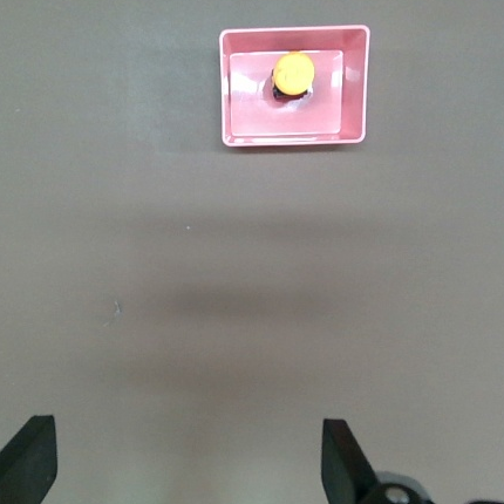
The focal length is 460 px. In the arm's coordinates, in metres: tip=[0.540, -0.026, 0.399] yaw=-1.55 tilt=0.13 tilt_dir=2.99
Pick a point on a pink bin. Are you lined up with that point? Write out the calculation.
Pink bin: pixel (331, 114)
Spot straight below the gripper: (218, 235)
Error right in the image ~ 0.130 m
Error up in the image ~ 0.141 m
Image right, in the arm's axes = (cos(yaw), sin(yaw)) = (cos(-1.55), sin(-1.55)) = (0.021, -1.000)
Image up, in the arm's axes = (-sin(yaw), cos(yaw)) = (1.000, 0.021)
Move = error right * image right + error up * image up = 0.130 * (0.021, -1.000) + 0.141 * (1.000, 0.021) = (0.144, -0.127) m
New position = tip + move = (0.540, -0.026) + (0.144, -0.127) = (0.684, -0.153) m
Length of the move = sqrt(0.144**2 + (-0.127)**2) = 0.192 m
Lined up (within 0.02 m)? 0.192 >= 0.02, so no
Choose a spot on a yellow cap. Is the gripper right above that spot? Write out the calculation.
Yellow cap: pixel (294, 67)
Spot straight below the gripper: (218, 235)
Error right in the image ~ 0.079 m
Error up in the image ~ 0.180 m
Image right, in the arm's axes = (cos(yaw), sin(yaw)) = (cos(-1.55), sin(-1.55)) = (0.021, -1.000)
Image up, in the arm's axes = (-sin(yaw), cos(yaw)) = (1.000, 0.021)
Move = error right * image right + error up * image up = 0.079 * (0.021, -1.000) + 0.180 * (1.000, 0.021) = (0.182, -0.075) m
New position = tip + move = (0.540, -0.026) + (0.182, -0.075) = (0.722, -0.101) m
Length of the move = sqrt(0.182**2 + (-0.075)**2) = 0.197 m
Lined up (within 0.02 m)? 0.197 >= 0.02, so no
